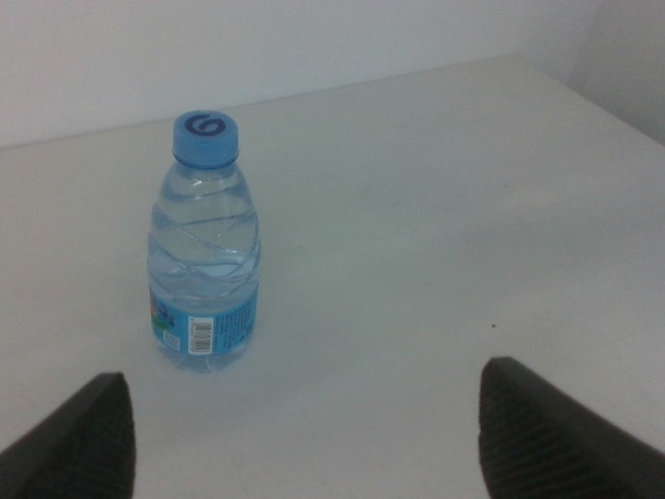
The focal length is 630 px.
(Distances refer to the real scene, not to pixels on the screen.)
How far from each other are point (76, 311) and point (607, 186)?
0.51 m

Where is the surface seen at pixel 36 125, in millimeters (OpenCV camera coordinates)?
(-260, -109, 541)

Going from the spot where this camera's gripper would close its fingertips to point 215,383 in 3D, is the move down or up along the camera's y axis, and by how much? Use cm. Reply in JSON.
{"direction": "down", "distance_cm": 5.5}

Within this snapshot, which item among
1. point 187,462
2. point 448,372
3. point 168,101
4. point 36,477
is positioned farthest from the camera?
point 168,101

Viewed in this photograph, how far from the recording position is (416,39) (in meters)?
0.73

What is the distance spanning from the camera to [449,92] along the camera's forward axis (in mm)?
788

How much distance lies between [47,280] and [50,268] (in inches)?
0.55

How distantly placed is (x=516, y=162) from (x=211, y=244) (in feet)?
1.44

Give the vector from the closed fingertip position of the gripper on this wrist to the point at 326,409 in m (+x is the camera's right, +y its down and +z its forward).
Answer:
(-0.001, 0.070, 0.276)

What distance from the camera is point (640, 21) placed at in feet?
2.72

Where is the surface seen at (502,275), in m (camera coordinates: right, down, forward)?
(0.137, 0.021, 0.520)

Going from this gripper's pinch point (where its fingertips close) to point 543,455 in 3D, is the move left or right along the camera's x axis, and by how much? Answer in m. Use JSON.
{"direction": "right", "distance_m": 0.035}

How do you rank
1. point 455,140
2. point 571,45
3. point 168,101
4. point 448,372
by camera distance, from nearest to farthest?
1. point 448,372
2. point 168,101
3. point 455,140
4. point 571,45

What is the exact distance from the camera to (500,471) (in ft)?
0.37

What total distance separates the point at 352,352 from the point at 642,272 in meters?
0.27

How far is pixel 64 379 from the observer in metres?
0.39

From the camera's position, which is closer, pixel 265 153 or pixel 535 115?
pixel 265 153

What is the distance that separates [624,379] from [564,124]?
395 millimetres

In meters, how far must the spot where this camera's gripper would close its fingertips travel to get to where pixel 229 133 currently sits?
0.22

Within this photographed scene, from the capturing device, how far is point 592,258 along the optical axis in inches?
21.60

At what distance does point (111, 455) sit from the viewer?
0.332 ft

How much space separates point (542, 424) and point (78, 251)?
1.474 ft

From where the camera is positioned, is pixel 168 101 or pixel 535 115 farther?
pixel 535 115

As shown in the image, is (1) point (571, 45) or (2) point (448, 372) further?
(1) point (571, 45)

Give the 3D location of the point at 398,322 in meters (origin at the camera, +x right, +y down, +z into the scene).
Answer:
(0.048, 0.053, 0.464)

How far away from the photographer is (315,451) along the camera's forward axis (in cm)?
37.2

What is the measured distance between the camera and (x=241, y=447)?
1.204ft
